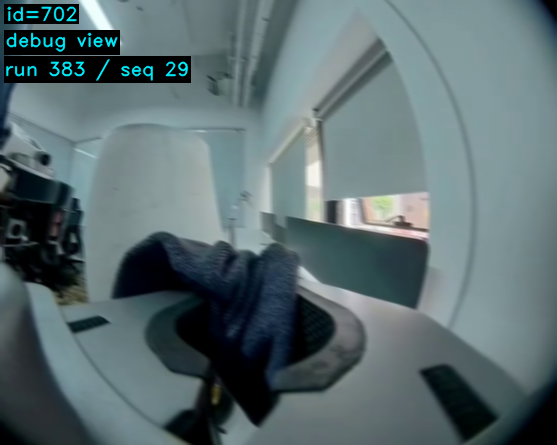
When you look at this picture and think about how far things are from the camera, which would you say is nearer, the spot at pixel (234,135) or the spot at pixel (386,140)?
spot at pixel (386,140)

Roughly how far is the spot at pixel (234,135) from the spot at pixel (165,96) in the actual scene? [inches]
59.8

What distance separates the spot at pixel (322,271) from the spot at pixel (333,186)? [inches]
21.2

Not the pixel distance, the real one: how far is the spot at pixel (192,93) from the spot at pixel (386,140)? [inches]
119.0

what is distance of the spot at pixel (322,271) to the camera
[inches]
23.4

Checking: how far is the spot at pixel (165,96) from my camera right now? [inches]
66.6

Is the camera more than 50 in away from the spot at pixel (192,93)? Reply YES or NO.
YES.

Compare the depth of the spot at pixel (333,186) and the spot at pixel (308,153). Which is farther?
spot at pixel (308,153)

